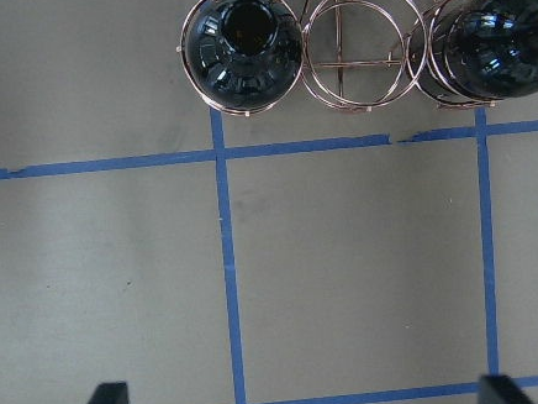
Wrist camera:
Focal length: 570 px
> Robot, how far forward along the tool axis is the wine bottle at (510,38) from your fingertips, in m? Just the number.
0.186
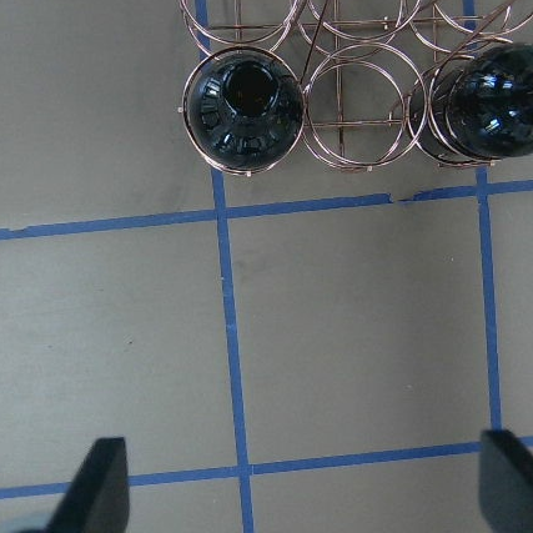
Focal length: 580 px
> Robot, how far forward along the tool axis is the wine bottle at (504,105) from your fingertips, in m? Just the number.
0.195
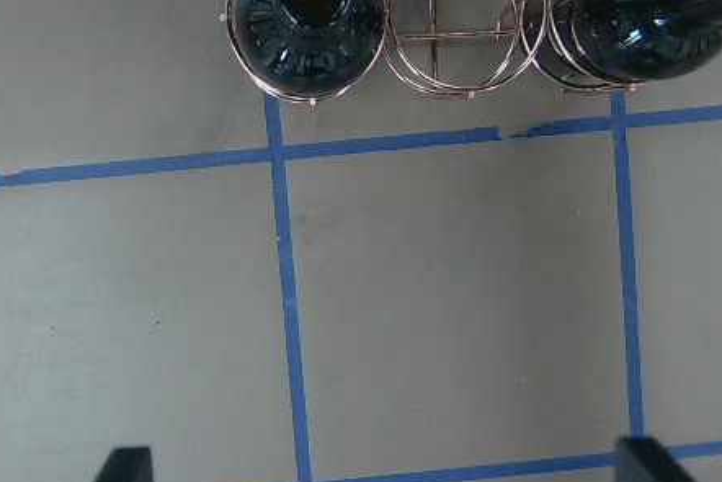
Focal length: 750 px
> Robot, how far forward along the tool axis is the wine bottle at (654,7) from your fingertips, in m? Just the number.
0.192
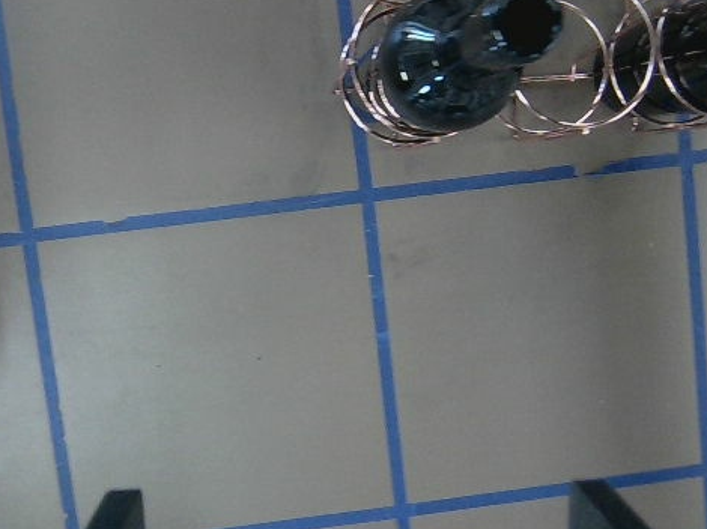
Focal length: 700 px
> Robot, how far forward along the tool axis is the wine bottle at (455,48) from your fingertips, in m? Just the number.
0.159
